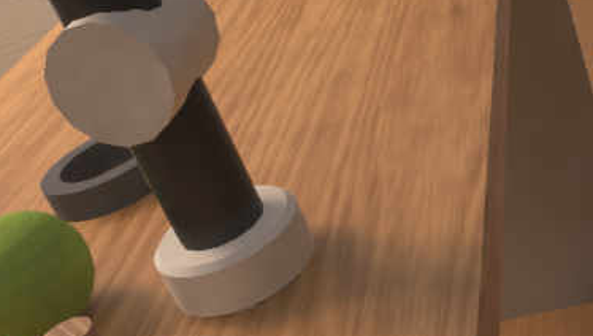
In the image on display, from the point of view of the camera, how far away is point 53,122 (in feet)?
3.261

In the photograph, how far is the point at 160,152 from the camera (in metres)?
0.518

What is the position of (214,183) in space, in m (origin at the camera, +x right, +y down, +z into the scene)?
(-0.042, 0.008, 0.528)

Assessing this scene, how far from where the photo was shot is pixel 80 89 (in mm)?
497

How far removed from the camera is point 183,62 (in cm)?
49.7

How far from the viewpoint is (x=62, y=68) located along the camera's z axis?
0.494 metres

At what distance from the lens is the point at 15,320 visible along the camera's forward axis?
1.877 ft

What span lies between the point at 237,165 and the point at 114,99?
0.078 m

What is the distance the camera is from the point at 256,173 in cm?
69.7

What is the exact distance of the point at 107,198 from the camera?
732mm

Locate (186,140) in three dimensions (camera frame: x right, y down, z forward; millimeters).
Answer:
(-56, -14, 516)

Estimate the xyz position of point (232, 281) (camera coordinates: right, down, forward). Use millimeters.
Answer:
(-34, 60, 529)

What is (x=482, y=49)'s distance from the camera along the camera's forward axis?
731 millimetres
